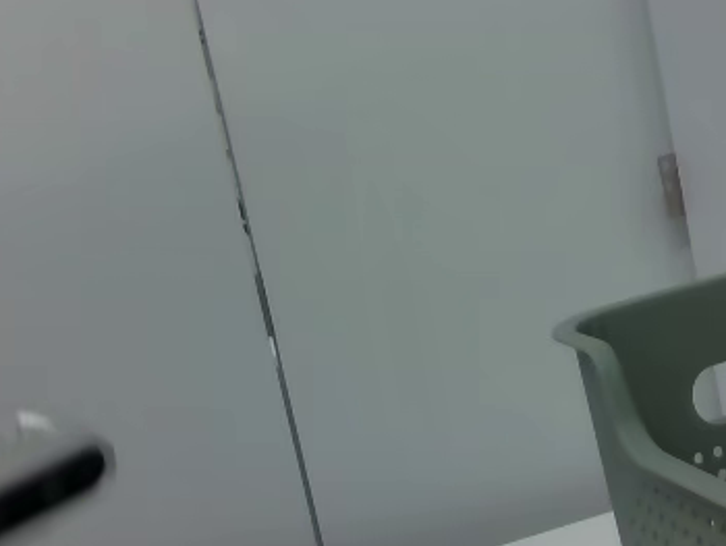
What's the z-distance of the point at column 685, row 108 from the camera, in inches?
33.4 inches
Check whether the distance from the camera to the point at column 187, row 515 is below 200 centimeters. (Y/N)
Y
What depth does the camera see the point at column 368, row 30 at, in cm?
85.1 centimeters
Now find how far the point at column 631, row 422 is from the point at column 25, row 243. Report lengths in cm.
50.5 centimeters
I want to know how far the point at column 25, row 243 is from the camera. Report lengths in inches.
33.1 inches
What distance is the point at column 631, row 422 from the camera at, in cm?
45.8 centimeters
